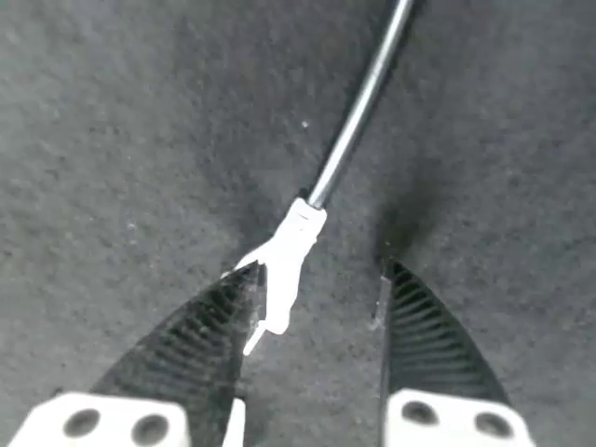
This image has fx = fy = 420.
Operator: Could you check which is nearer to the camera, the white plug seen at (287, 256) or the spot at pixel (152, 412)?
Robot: The spot at pixel (152, 412)
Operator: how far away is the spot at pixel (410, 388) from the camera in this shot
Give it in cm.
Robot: 8.2 cm
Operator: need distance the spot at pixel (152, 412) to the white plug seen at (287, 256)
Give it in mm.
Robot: 59 mm
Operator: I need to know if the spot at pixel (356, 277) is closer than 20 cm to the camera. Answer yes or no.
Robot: Yes
